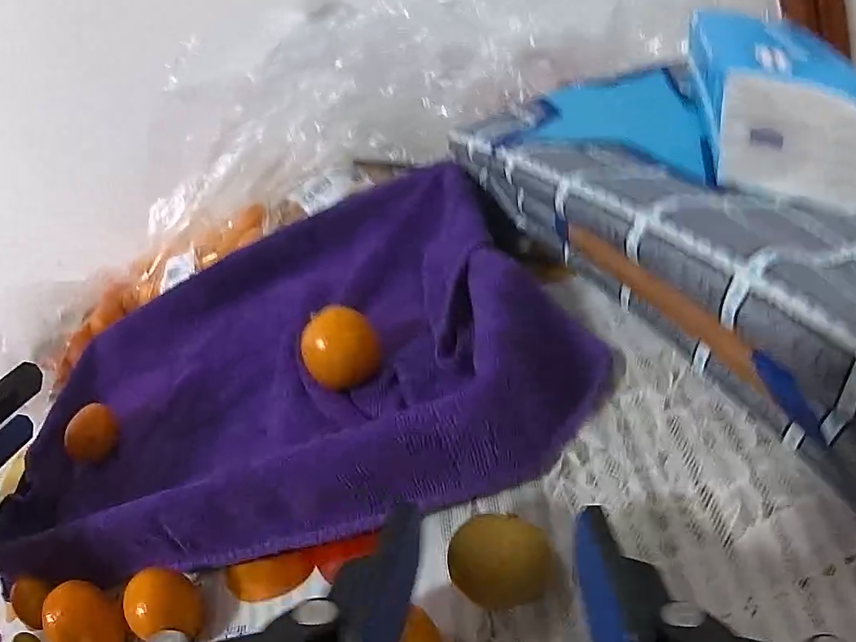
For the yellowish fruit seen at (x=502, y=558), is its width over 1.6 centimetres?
Yes
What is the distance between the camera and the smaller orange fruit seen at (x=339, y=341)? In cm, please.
Depth: 18.9 centimetres.
